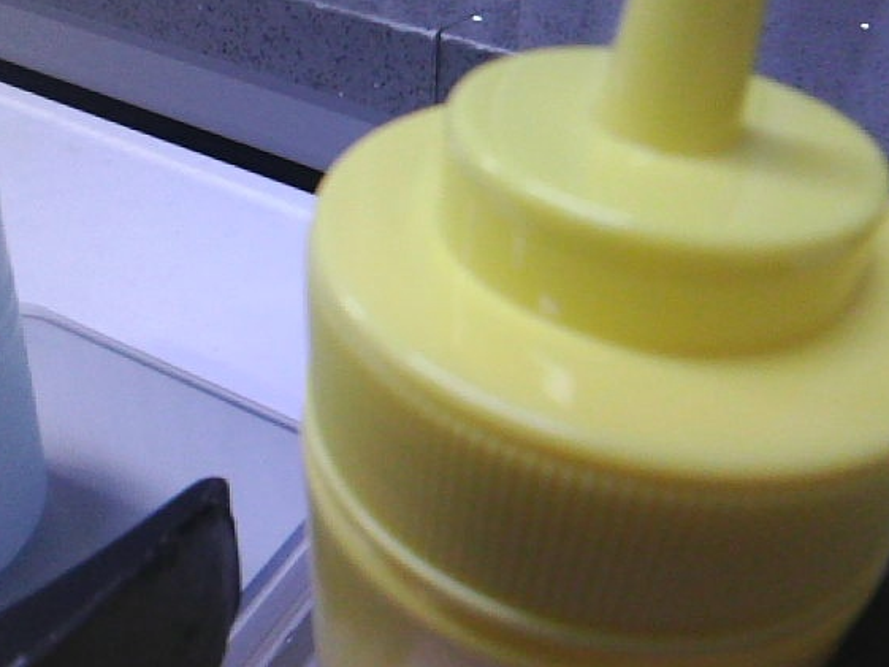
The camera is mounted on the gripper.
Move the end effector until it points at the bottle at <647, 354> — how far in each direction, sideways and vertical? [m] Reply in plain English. 0.008 m right and 0.049 m up should do it.
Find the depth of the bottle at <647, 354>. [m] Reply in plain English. The depth is 0.056 m.
